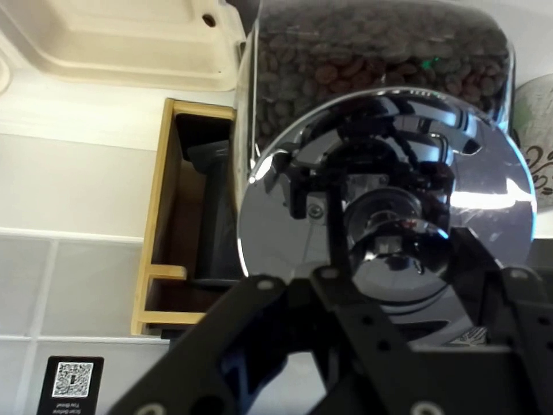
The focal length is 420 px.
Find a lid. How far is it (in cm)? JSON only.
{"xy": [139, 44], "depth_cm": 29.3}
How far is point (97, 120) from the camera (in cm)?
40.1
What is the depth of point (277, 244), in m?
0.188
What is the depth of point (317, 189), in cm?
18.0
